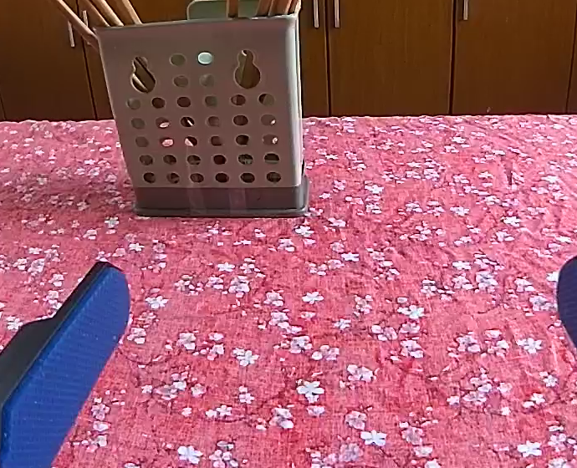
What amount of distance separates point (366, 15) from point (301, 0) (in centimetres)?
18.7

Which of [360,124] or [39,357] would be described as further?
[360,124]

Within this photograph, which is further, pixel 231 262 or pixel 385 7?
pixel 385 7

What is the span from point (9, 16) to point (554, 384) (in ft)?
5.465

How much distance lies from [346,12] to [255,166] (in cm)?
113.9

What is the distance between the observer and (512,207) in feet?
1.123

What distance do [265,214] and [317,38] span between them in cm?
114.0

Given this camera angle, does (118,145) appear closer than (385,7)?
Yes

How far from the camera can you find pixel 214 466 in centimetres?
20.4

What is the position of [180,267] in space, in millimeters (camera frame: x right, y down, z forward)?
(-66, 22, 315)

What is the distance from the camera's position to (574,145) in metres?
0.407

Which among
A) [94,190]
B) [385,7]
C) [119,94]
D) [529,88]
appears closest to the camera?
[119,94]

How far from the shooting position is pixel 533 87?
4.653 feet

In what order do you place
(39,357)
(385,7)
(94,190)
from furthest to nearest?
(385,7) → (94,190) → (39,357)

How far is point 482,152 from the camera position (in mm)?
409

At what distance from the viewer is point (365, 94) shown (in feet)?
4.783

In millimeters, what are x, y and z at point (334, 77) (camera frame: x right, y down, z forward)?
(129, -448, 1429)

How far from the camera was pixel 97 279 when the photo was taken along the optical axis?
10.5 cm

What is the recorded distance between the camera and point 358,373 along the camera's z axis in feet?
0.792

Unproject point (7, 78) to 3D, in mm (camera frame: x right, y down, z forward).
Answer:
(-939, -453, 1462)

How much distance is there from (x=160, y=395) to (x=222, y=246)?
0.395ft

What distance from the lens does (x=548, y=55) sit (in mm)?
1354

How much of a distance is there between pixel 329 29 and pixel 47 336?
1396 mm
